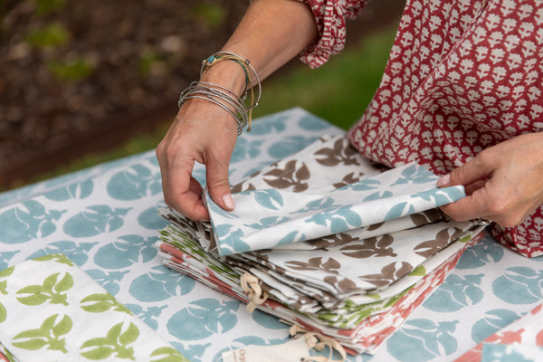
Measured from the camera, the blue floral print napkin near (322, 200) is 764 millimeters away.
